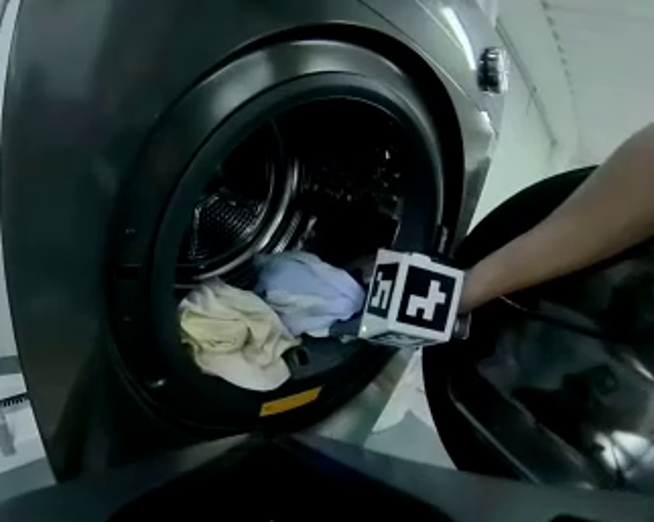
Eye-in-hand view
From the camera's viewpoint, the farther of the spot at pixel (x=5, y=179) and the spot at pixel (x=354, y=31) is the spot at pixel (x=354, y=31).
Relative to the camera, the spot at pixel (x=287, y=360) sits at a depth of 0.388 metres.
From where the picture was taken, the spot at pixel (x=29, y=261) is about 0.133 metres away.
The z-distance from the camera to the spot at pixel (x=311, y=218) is 0.777 metres.
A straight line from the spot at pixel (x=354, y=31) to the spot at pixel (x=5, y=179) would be 0.264 metres long.
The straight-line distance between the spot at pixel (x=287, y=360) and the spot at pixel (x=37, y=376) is 0.287 metres.
